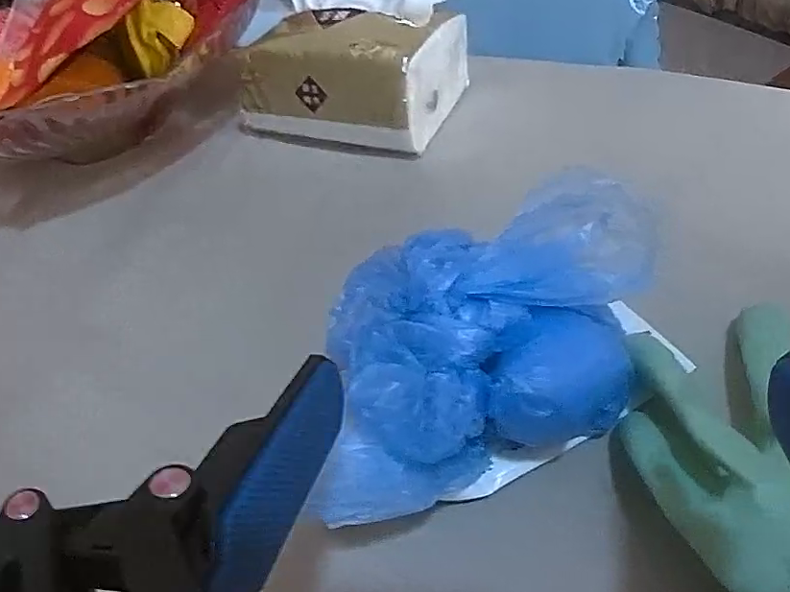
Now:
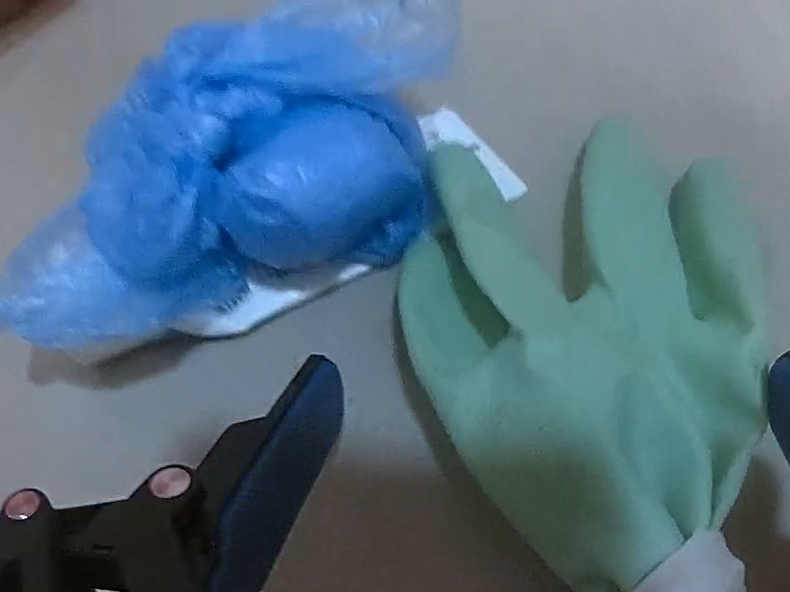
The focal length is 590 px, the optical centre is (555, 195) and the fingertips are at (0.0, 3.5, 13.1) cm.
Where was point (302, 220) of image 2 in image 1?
[567, 411]
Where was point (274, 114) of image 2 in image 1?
[527, 325]
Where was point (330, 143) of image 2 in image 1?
[578, 348]
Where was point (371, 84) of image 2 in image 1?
[596, 298]
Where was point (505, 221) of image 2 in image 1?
[699, 397]
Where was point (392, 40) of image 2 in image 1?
[598, 256]
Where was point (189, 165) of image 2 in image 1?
[464, 369]
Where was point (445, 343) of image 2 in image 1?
[685, 495]
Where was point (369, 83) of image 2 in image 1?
[594, 297]
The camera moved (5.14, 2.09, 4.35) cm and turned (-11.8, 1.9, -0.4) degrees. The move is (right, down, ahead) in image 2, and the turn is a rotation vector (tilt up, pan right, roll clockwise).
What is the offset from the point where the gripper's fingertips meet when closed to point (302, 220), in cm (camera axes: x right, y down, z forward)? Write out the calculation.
Match in image 1: (567, 411)
Lens distortion: large, but it mostly cancels out here
With the camera's turn undone = (567, 411) rotated by (11.8, -1.9, 0.4) degrees = (546, 281)
Disparity in x = 546 − 302 = 244 px
Pixels from centre = 546 − 555 = -9 px
Depth = (focal length × move right − pixels from centre × move ahead) / disparity = (590 × 5.14 − (-9) × 4.35) / 244 = (3032.6 − (-39.15)) / 244 = 3071.75 / 244 = 12.6 cm
Right of the camera ≈ -5.8 cm
Down from the camera ≈ 0.6 cm
From the fingertips = (right, down, depth) − fingertips = (-5.8, 0.6, 12.6) − (0.0, 3.5, 13.1) = (-5.8, -2.9, -0.5) cm
Would closing now pinch that exact spot? no
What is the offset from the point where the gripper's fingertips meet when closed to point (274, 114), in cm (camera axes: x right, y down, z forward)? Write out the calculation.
Match in image 1: (527, 325)
Lens distortion: too large to triangulate
Depth ≈ 12.4 cm
Right of the camera ≈ -6.5 cm
Down from the camera ≈ -1.9 cm
From the fingertips = (right, down, depth) − fingertips = (-6.5, -1.9, 12.4) − (0.0, 3.5, 13.1) = (-6.5, -5.4, -0.7) cm
Would closing now pinch that exact spot? no
